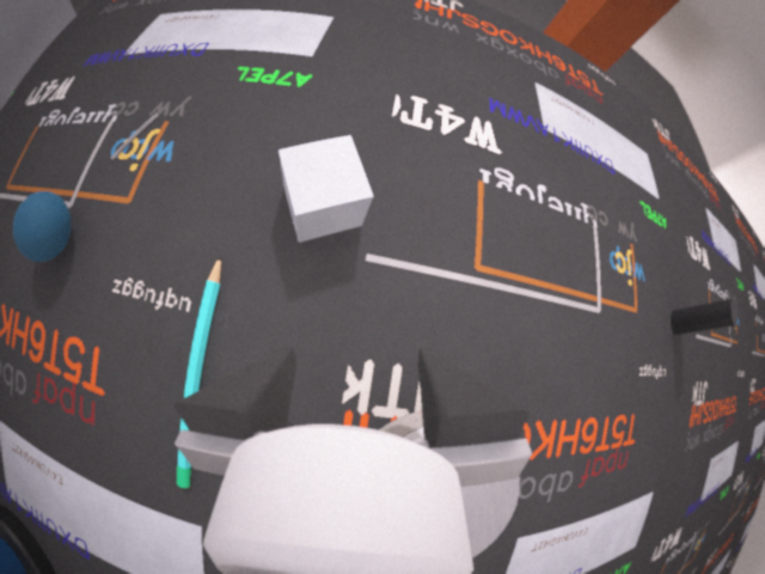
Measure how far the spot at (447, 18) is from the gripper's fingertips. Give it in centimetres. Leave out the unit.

33.1

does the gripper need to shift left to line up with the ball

Yes.

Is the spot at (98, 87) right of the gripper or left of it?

left

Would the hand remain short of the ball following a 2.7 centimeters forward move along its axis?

No.

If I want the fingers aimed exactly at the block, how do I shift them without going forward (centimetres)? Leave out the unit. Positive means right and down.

(-1.5, -5.2)

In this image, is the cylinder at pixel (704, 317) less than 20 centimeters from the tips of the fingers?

No.

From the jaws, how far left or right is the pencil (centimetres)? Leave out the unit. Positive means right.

-8.0

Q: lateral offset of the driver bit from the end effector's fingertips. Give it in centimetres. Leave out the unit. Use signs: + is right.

-15.6

